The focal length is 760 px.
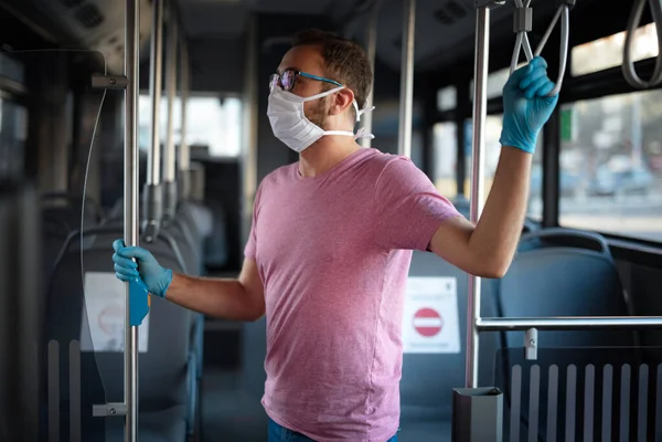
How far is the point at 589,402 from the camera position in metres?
2.05

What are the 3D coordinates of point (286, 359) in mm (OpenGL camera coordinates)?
(-106, -330, -1806)

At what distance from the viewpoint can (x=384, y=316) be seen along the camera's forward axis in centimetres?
174

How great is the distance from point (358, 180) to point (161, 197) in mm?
1793

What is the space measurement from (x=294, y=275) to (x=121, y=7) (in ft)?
5.42

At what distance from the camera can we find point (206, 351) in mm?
3834

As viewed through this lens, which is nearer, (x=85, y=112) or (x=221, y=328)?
(x=85, y=112)

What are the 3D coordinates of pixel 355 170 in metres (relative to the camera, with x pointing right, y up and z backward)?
(0.06, 0.12, -1.76)

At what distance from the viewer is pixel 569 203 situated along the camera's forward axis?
4344 millimetres

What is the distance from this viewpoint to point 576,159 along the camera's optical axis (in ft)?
14.0

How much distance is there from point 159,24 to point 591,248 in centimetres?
245

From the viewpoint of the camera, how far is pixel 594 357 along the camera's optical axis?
6.73ft

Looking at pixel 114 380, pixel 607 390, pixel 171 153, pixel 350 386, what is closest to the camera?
pixel 350 386

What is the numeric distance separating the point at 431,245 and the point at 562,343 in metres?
1.83

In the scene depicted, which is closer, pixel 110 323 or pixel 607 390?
pixel 607 390

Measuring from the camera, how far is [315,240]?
1.74 metres

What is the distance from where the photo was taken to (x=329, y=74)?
74.2 inches

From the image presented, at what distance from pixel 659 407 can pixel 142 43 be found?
246 centimetres

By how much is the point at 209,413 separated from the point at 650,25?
109 inches

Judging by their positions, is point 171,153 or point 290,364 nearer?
point 290,364

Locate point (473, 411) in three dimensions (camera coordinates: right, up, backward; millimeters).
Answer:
(355, -473, -1885)

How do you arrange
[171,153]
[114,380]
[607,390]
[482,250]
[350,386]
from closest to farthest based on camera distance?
[482,250] → [350,386] → [607,390] → [114,380] → [171,153]

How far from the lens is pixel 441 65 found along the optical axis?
4078 millimetres
